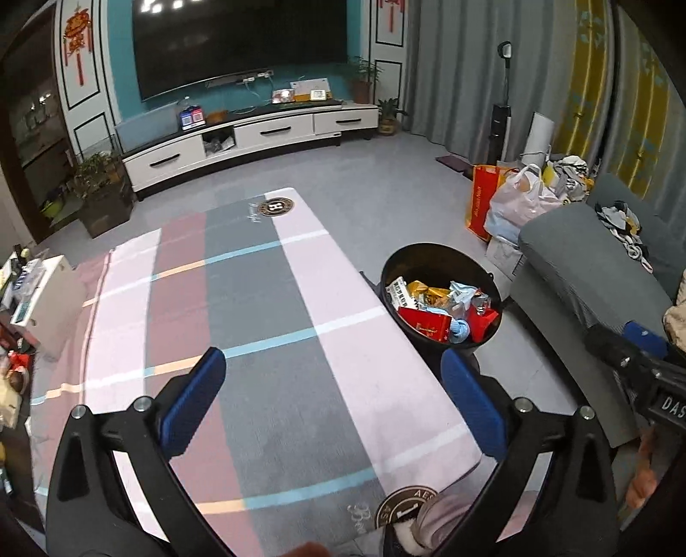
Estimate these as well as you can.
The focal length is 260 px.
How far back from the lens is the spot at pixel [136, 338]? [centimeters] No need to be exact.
35 cm.
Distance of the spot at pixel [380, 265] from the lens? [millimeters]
Roughly 1065 mm.
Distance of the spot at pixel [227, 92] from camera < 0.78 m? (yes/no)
no
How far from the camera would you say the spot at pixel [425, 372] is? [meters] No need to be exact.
Somewhere near 0.32 m.
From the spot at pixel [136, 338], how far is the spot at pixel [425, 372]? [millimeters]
Close to 457 mm.
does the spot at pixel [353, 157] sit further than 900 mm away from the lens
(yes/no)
yes
